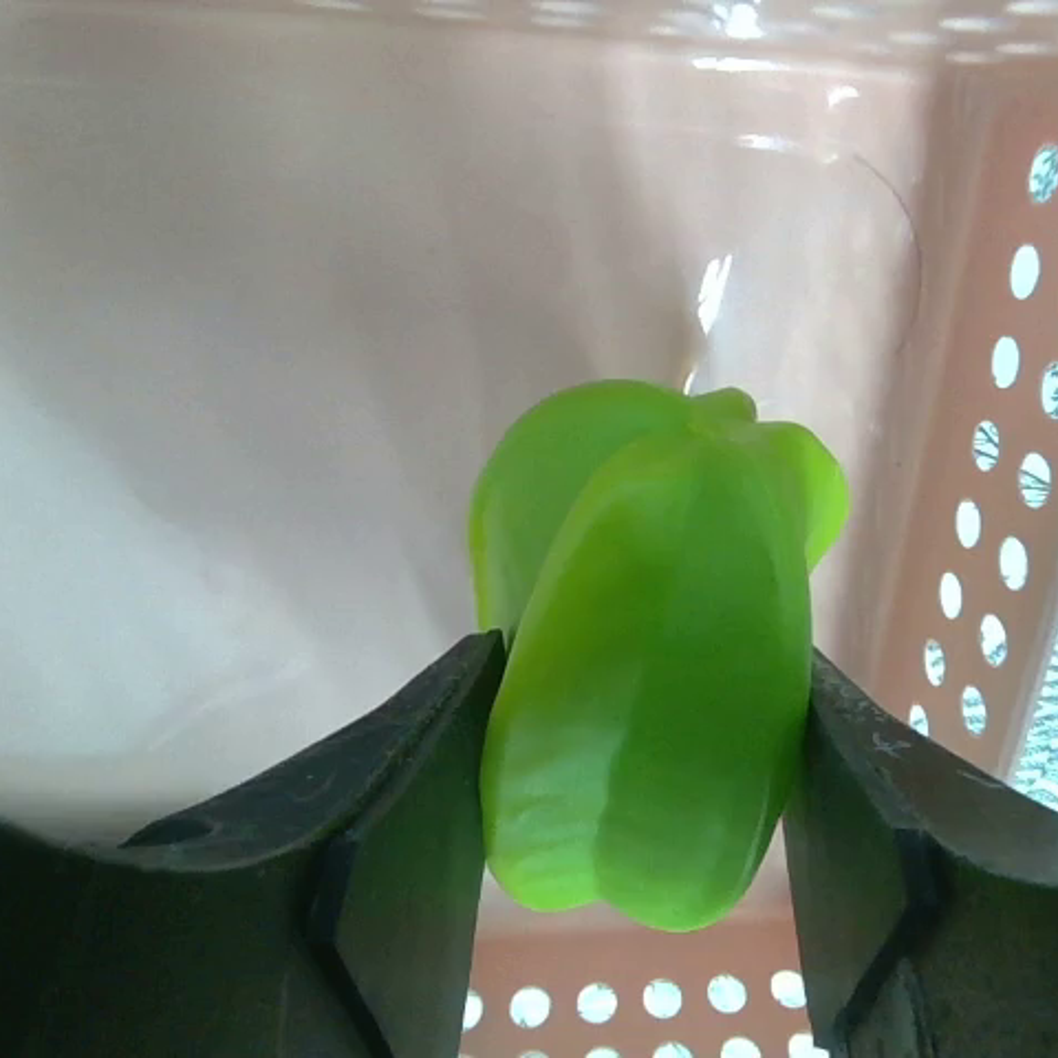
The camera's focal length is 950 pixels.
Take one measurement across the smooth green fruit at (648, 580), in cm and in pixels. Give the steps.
Actual size ≈ 6.8 cm
Opposite edges: (598, 898), (678, 395)
Size in the image = √((678 - 598)² + (898 - 395)²) = 509 px
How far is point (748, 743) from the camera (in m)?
0.11
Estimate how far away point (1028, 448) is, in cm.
14.8
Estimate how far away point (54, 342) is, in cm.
15.4
